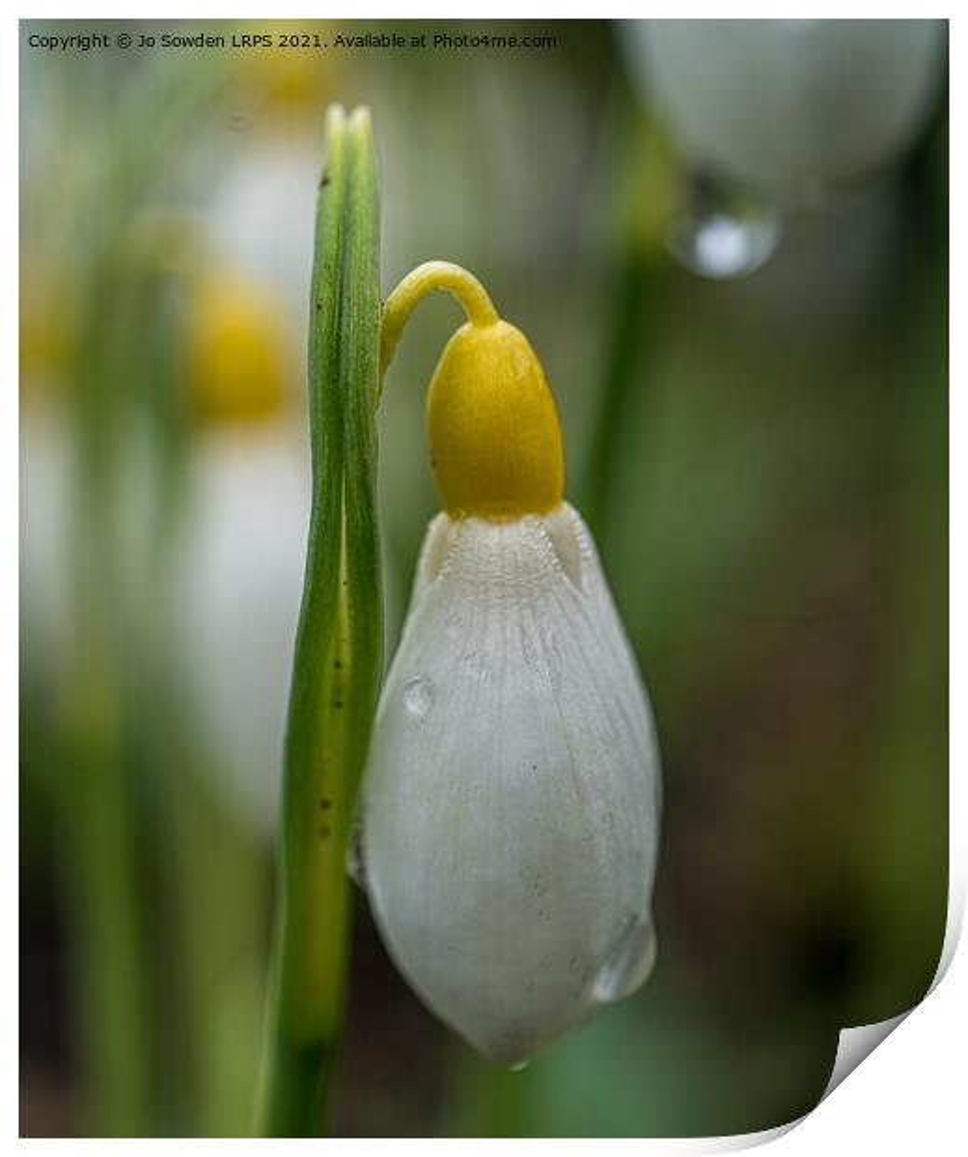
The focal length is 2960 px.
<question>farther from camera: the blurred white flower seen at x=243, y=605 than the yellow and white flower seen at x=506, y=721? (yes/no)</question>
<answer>Yes.</answer>
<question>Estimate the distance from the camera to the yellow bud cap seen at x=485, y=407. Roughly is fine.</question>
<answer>11 cm.</answer>
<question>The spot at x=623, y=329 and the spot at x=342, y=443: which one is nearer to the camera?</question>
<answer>The spot at x=342, y=443.</answer>
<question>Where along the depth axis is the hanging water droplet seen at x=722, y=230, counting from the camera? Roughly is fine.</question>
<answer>15 cm.</answer>
